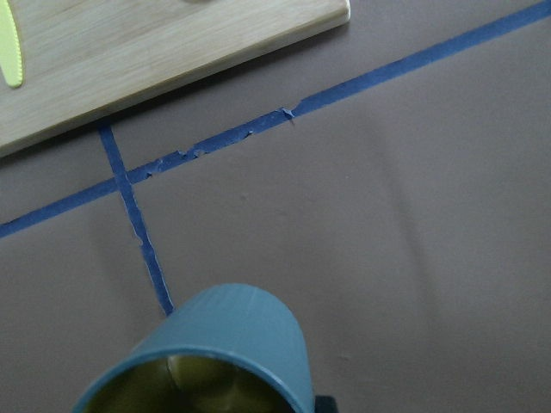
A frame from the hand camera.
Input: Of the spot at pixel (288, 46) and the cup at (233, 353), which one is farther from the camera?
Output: the spot at pixel (288, 46)
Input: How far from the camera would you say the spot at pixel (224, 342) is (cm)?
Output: Looks like 13.9 cm.
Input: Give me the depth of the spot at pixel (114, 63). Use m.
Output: I'd say 0.267 m.
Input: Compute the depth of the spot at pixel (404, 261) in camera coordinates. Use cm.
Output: I'd estimate 25.8 cm.
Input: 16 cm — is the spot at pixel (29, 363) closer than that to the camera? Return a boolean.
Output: false
